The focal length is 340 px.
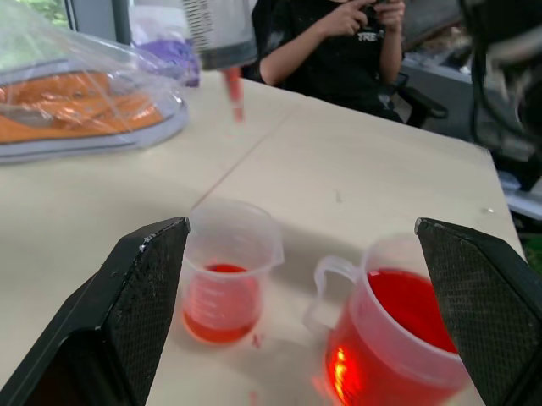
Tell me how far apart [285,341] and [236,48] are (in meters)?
0.217

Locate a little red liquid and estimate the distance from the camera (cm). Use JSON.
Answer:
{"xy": [223, 299], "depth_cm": 23.2}

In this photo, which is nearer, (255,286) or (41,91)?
(255,286)

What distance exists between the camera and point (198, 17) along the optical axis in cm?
20.8

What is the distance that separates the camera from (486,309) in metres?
0.071

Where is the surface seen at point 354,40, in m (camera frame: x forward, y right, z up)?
(1.043, 0.260, 0.520)

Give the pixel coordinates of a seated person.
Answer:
[339, 42]

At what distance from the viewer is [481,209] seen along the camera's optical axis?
46.8 centimetres

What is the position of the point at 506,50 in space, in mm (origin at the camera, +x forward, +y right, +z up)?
(199, 142, 94)

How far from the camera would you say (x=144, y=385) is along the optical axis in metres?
0.069

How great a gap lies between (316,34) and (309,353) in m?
0.917

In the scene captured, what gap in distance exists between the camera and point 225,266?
286 mm

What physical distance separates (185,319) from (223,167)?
23.7 cm

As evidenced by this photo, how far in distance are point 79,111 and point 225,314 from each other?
1.083 feet

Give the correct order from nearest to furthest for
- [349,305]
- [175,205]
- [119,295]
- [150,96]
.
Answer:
[119,295] → [349,305] → [175,205] → [150,96]

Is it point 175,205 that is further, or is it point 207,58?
point 175,205

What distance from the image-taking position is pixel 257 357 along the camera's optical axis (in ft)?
0.811

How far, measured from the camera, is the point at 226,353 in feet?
0.806

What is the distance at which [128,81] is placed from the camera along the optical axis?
45.0cm
